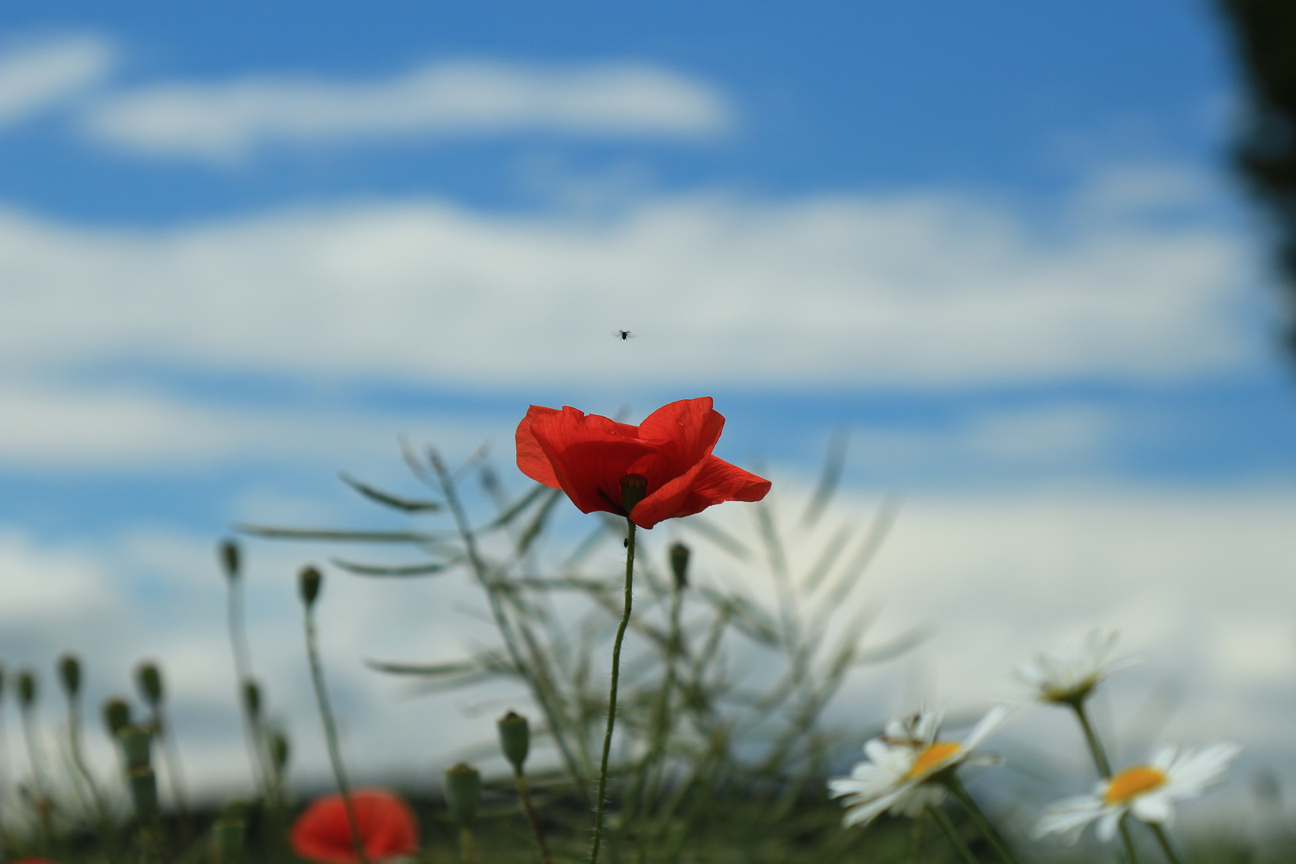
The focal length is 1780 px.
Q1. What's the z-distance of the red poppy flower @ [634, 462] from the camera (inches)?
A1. 17.0 inches

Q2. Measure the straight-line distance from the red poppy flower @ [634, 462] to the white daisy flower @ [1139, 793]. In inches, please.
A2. 5.7 inches

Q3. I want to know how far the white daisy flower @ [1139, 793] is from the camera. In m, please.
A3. 0.424 meters

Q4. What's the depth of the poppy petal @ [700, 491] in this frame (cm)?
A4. 44.1 centimeters

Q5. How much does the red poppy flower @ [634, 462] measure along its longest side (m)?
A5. 0.061 meters

